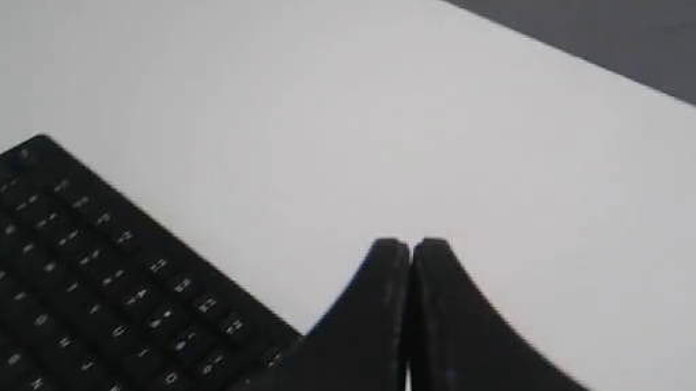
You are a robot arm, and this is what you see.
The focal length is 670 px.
How far ahead of your fingertips is the keyboard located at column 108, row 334, counting only the way the gripper faces? Round it.
Answer:
About 17cm.
how to center the jaws on the keyboard? left or right, up or down, how much
Round it.
Answer:
Left 14cm, then down 13cm.
